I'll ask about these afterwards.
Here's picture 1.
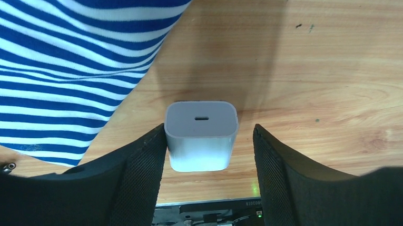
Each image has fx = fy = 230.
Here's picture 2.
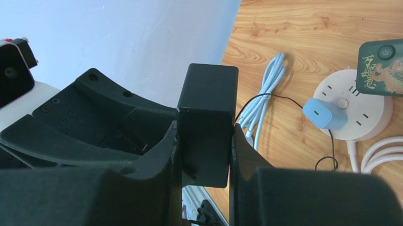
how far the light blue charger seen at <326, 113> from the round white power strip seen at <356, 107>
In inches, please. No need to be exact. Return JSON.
{"answer_in": 2}
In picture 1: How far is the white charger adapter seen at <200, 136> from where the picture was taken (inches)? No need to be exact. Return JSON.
{"answer_in": 5}
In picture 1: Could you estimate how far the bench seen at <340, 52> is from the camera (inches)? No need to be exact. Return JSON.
{"answer_in": 5}
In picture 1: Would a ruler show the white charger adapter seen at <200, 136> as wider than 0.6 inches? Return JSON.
{"answer": true}
